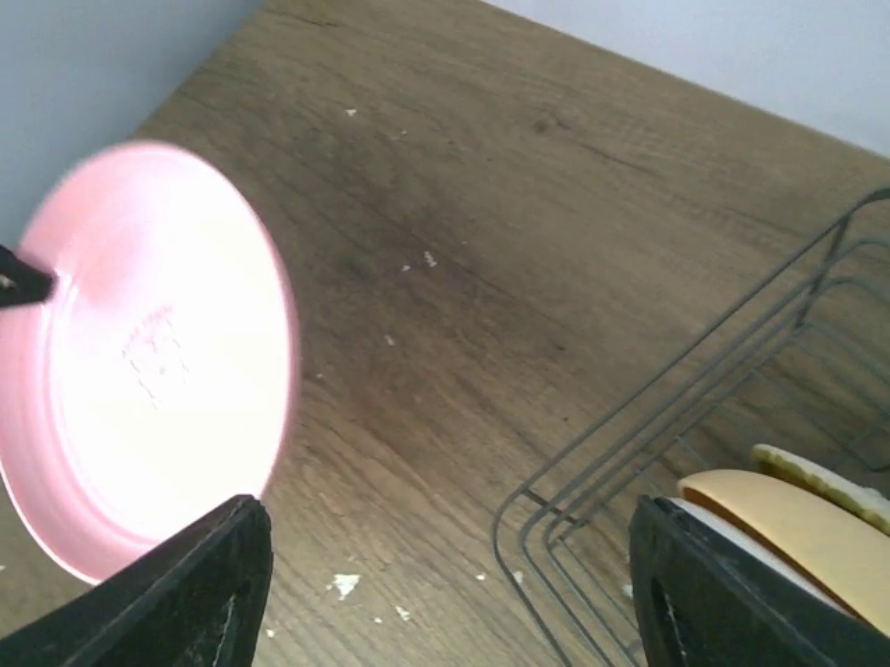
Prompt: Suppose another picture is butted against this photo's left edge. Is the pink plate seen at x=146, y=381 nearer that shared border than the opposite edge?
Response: Yes

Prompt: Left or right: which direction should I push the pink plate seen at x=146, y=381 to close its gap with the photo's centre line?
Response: Right

